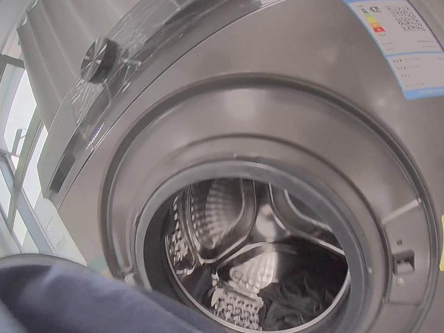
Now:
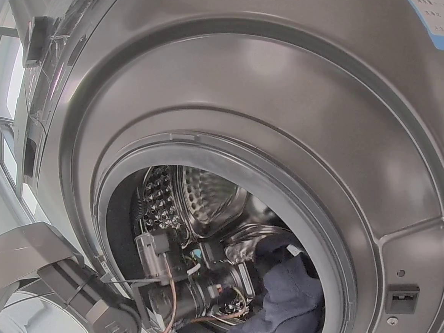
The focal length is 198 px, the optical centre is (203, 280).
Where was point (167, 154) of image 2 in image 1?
[229, 168]
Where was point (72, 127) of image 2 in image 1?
[128, 142]
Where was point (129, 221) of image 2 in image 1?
[161, 235]
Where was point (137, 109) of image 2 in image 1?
[203, 132]
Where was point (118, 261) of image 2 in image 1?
[148, 273]
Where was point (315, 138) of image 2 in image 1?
[336, 158]
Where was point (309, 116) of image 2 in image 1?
[332, 144]
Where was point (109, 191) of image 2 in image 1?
[159, 200]
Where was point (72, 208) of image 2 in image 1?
[104, 222]
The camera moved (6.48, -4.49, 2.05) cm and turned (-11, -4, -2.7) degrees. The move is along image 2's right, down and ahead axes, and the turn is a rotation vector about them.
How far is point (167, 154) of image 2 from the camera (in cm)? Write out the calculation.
Same point in image 1: (229, 168)
Lens distortion: too large to triangulate
Depth ≈ 12.1 cm
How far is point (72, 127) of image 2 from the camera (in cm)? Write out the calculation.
Same point in image 1: (128, 142)
Lens distortion: too large to triangulate
Depth ≈ 14.3 cm
